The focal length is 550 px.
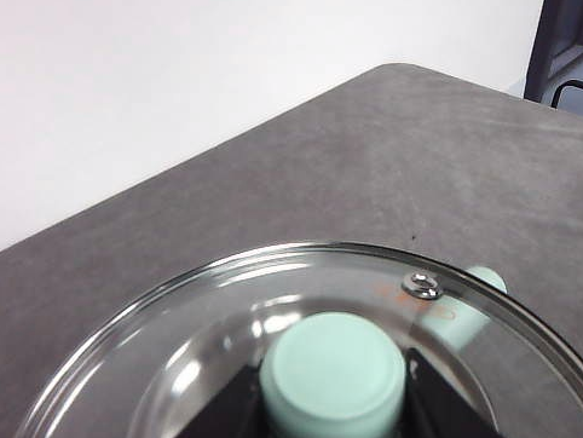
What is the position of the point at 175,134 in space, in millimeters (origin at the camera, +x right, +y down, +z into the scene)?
(-132, -96, 649)

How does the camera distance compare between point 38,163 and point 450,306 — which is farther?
point 38,163

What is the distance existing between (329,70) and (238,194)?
0.961ft

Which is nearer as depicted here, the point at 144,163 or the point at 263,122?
the point at 144,163

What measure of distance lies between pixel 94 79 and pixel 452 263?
0.386 meters

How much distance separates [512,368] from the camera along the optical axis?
16.8 cm

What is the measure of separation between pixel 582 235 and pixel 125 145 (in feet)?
1.592

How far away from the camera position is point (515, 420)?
16.9 centimetres

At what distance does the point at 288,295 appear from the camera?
0.604ft

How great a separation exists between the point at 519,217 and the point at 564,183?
3.70 inches

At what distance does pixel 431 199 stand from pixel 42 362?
402 millimetres

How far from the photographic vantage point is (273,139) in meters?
0.705

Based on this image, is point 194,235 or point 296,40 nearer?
point 194,235

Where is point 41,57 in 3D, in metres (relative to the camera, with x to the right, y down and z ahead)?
(-0.218, -0.141, 0.509)

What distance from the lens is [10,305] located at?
0.489 meters

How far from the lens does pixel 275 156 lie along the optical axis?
0.673 metres

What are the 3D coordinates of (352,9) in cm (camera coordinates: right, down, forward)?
(8.7, -29.7, 78.8)

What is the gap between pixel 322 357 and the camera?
0.108 meters

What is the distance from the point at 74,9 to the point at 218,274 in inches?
16.47

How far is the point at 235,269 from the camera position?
188 mm

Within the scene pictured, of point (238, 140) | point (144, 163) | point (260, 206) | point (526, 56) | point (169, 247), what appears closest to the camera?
point (169, 247)

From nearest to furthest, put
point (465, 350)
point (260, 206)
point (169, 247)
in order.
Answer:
point (465, 350), point (169, 247), point (260, 206)

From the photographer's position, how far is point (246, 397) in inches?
3.86
